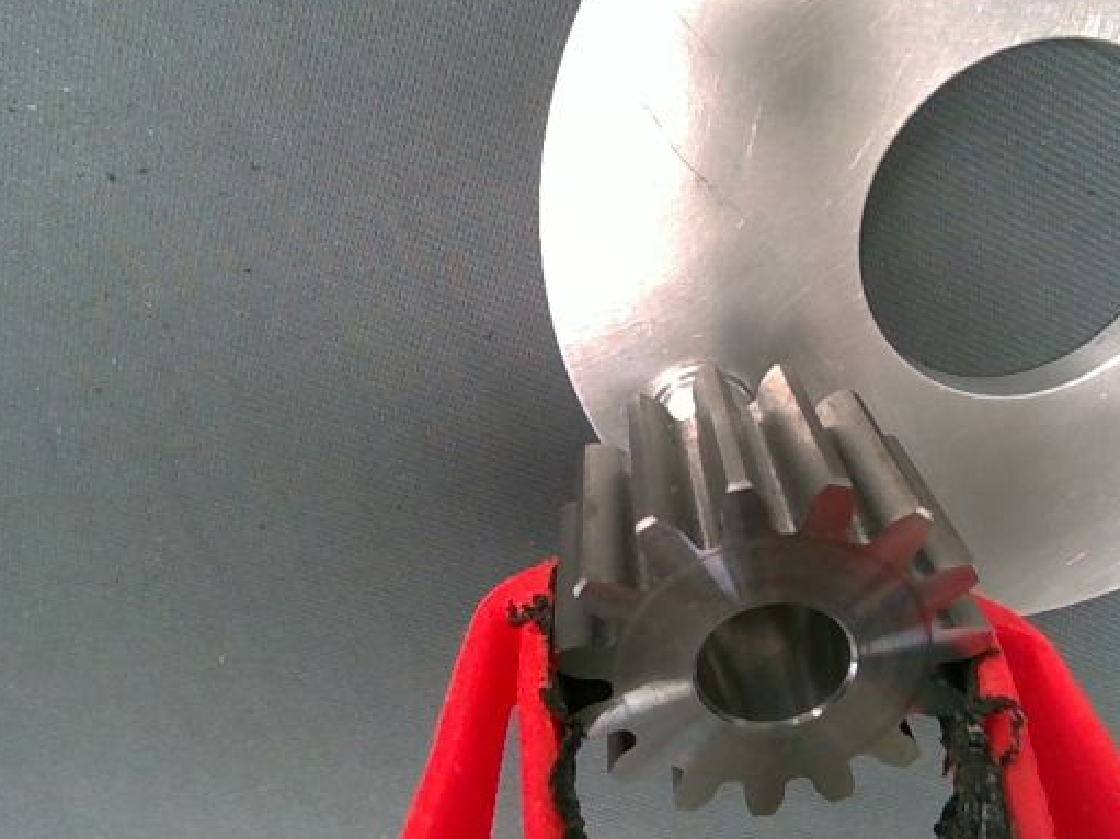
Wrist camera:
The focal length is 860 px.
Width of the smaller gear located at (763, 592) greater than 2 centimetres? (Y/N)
Y
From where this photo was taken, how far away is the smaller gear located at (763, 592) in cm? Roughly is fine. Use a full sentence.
The distance from the camera to the smaller gear located at (763, 592) is 8 centimetres.
